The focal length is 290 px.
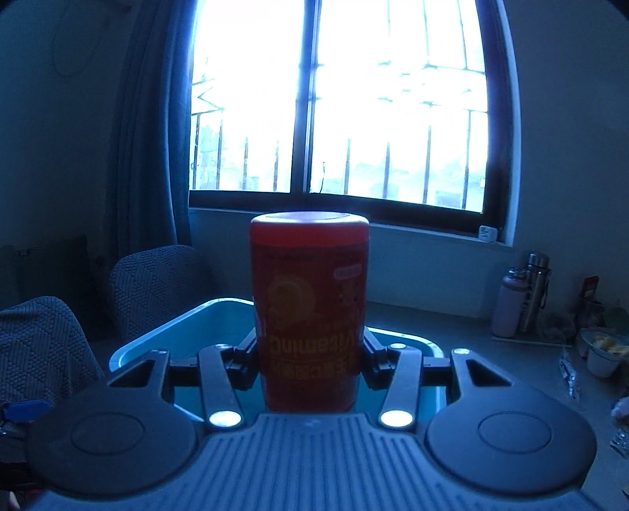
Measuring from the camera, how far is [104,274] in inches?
47.29

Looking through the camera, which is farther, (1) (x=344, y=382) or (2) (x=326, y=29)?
(2) (x=326, y=29)

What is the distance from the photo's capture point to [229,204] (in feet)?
3.75

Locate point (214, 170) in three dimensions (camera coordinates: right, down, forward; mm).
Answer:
(-410, -411, 1198)

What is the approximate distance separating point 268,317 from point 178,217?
107.9cm

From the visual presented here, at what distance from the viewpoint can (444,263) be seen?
2.627 feet

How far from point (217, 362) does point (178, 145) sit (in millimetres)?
1100

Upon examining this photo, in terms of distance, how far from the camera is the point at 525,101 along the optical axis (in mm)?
592

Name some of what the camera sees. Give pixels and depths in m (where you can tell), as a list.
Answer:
- teal plastic bin (157, 338): 0.296 m
- white bowl (602, 354)

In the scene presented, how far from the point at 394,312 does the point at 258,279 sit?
80.0cm

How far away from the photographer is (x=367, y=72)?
0.90 metres

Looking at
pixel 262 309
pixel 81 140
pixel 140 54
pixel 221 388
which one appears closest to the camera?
pixel 221 388

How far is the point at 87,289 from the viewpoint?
117.9 centimetres

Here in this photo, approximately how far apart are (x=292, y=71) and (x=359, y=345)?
3.829 feet

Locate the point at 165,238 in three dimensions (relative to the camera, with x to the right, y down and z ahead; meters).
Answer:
(-0.527, -0.097, 1.002)

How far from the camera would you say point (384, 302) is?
0.89 m

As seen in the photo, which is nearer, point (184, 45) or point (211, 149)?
point (184, 45)

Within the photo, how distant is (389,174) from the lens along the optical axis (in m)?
0.97
